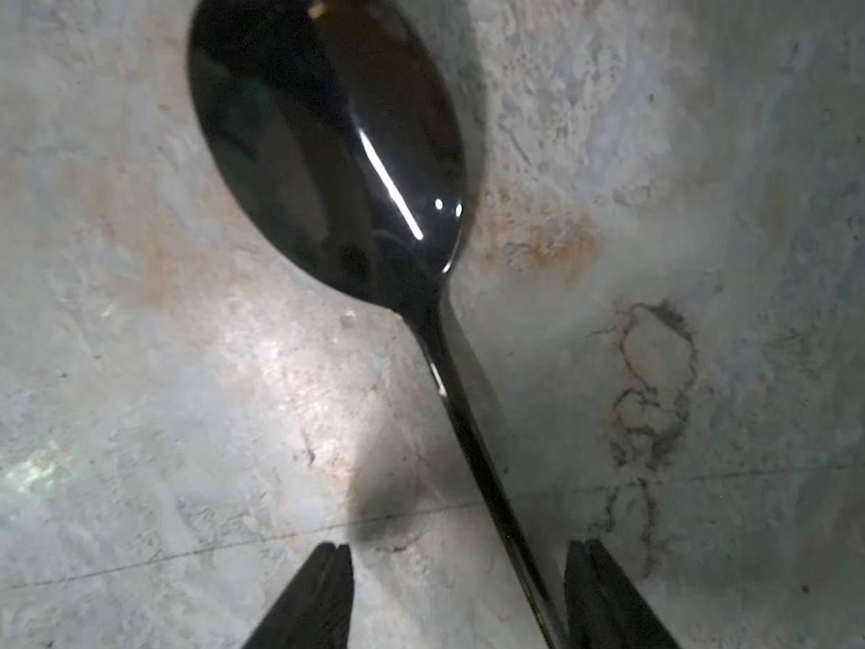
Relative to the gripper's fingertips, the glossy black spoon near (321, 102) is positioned 0.8 inches left, 3.1 inches up and 0.7 inches forward.
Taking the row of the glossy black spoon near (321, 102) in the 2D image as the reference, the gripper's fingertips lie below it.
